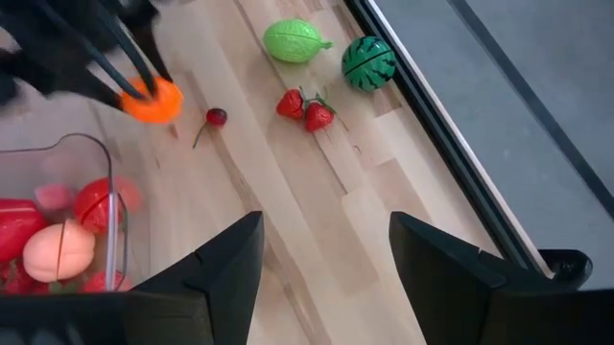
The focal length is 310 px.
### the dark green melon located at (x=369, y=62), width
5.8 centimetres

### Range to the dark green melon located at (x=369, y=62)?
34.4 centimetres

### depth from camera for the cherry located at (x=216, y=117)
34.8 centimetres

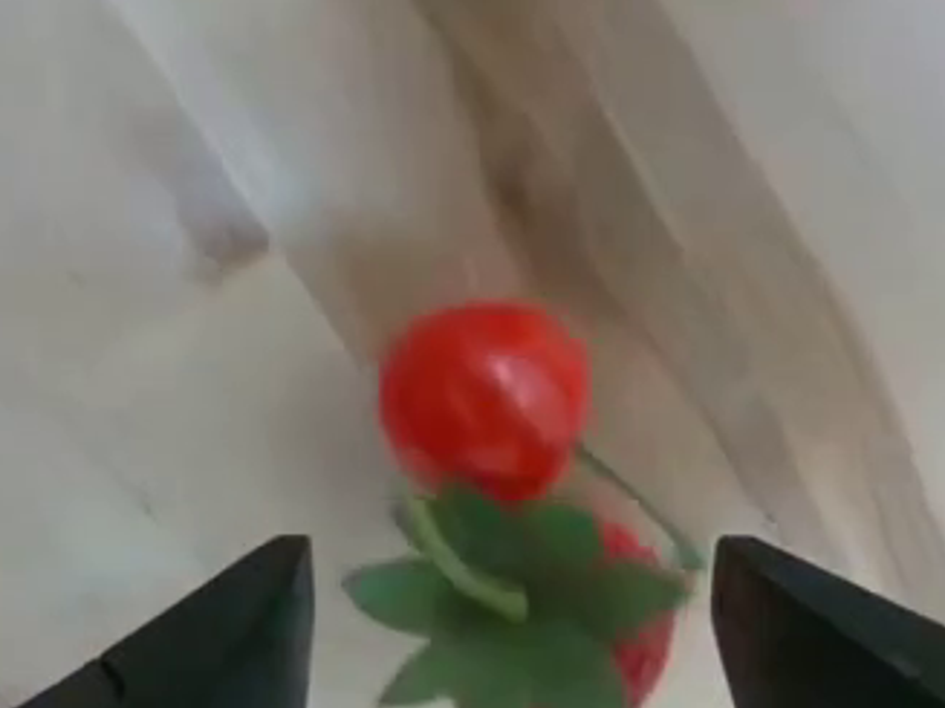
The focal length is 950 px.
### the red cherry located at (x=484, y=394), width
2.5 centimetres

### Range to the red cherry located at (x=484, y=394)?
10.9 centimetres

